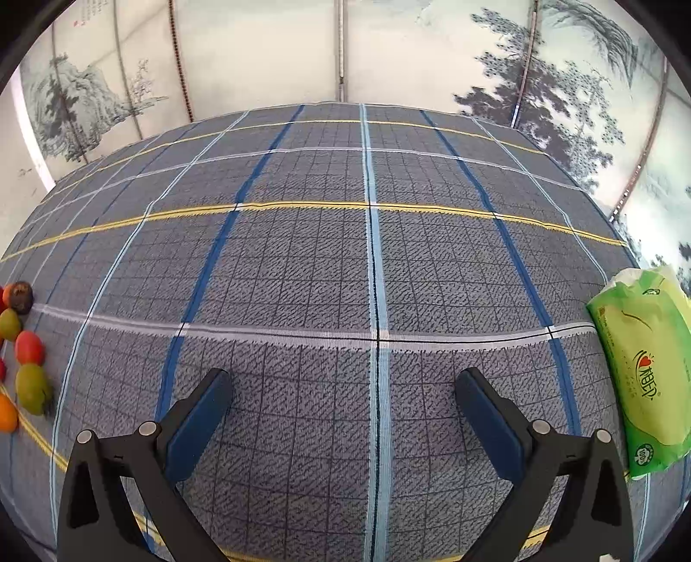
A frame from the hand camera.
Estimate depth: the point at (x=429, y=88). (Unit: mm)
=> ~519 millimeters
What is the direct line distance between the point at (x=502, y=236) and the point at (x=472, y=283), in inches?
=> ~2.5 inches
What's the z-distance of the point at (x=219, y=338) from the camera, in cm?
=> ~12.4 centimeters
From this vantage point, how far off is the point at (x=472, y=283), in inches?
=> ~5.7 inches
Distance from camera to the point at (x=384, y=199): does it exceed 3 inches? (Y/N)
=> Y
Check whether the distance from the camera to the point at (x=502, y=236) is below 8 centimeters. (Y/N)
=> N
